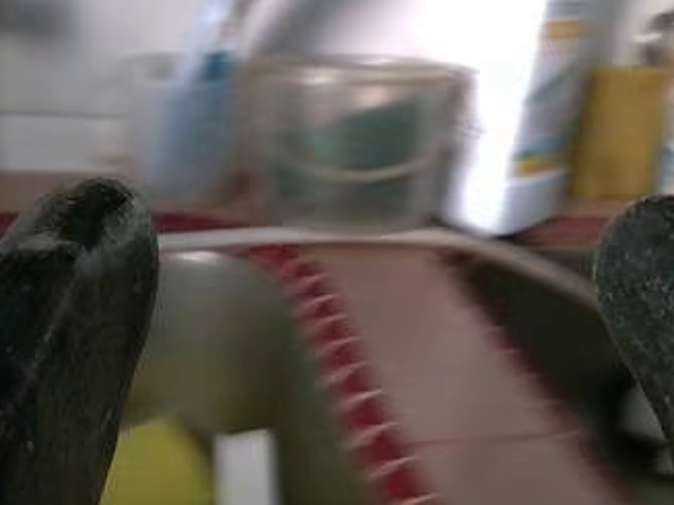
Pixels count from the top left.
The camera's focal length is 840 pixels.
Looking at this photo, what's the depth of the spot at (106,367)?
8.5 centimetres
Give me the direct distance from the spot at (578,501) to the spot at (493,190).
22.4 centimetres
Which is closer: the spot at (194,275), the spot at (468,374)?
The spot at (468,374)
